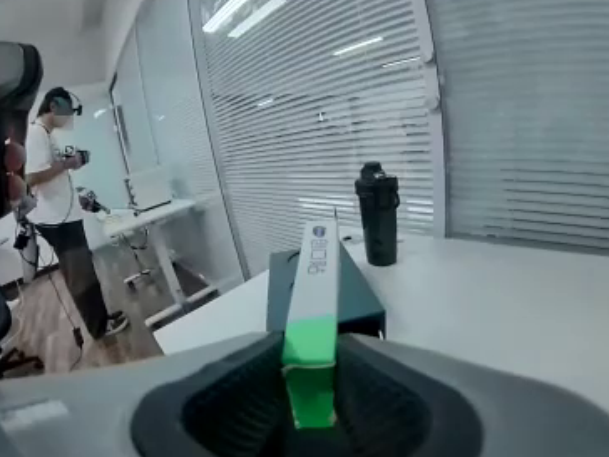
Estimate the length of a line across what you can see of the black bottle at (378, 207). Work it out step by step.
Physical span ≈ 21.8 cm
Opposite edges: (374, 161), (383, 264)
Span in the image = √((383 - 374)² + (264 - 161)²) = 103 px
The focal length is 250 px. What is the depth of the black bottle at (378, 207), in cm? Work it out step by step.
Depth = focal length · physical span / span in the image = 250 · 21.8 / 103 = 52.9 cm
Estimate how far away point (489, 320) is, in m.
0.31
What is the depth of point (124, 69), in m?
2.14
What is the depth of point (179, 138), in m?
1.54
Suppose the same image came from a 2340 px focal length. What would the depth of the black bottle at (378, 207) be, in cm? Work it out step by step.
Depth = focal length · physical span / span in the image = 2340 · 21.8 / 103 = 495.3 cm
